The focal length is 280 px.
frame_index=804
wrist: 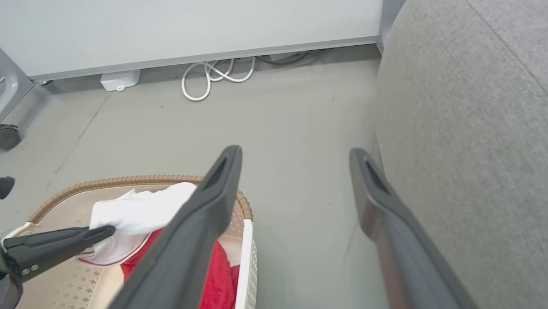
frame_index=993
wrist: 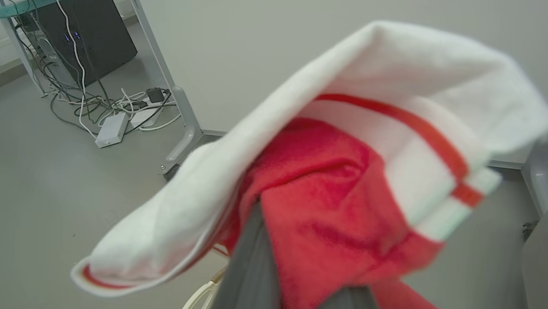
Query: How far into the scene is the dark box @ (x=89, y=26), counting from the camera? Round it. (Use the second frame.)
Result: Measured from the camera, the dark box @ (x=89, y=26) is 172cm away.
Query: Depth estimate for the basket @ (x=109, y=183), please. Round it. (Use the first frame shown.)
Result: The image puts the basket @ (x=109, y=183) at a depth of 39cm.
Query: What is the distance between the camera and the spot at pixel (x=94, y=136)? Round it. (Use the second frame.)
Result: The image puts the spot at pixel (x=94, y=136) at a depth of 126cm.
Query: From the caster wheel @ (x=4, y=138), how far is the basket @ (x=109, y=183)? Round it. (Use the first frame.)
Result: In the real scene, the caster wheel @ (x=4, y=138) and the basket @ (x=109, y=183) are separated by 55cm, point to point.
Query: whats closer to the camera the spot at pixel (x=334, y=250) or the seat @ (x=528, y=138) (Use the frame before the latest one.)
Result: Of the spot at pixel (x=334, y=250) and the seat @ (x=528, y=138), the one in front from the camera's view is the seat @ (x=528, y=138).
